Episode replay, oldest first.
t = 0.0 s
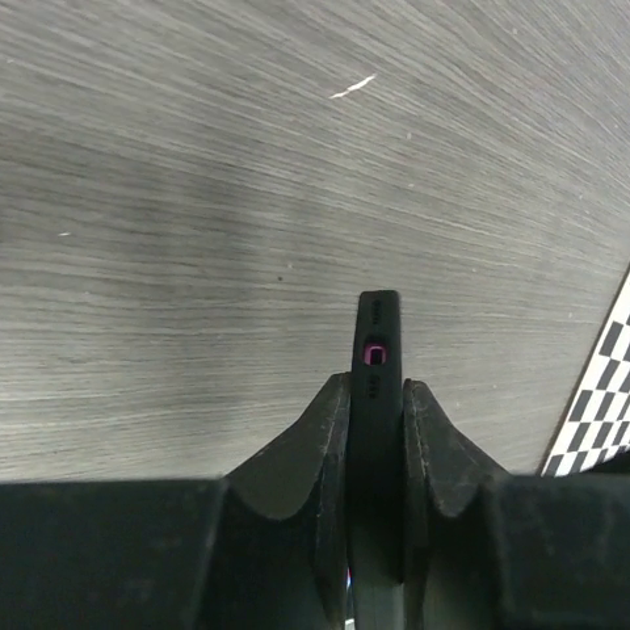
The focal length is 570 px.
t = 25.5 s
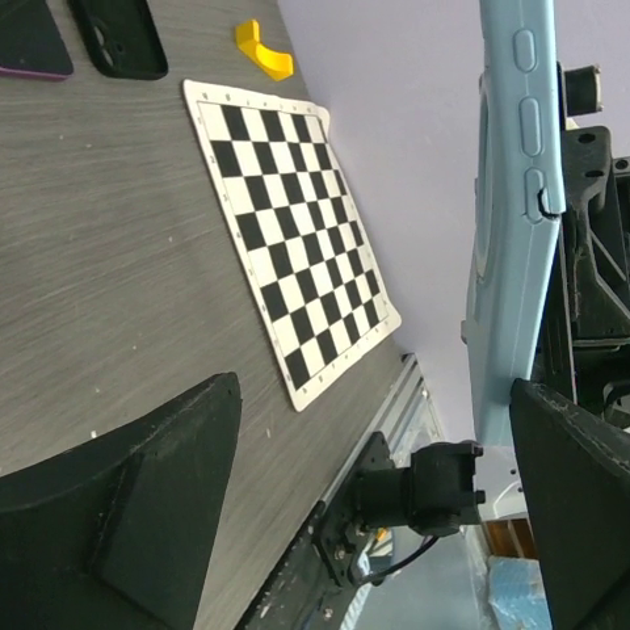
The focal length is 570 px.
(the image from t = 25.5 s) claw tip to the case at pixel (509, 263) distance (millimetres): 49
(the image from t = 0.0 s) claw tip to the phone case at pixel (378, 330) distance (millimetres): 22
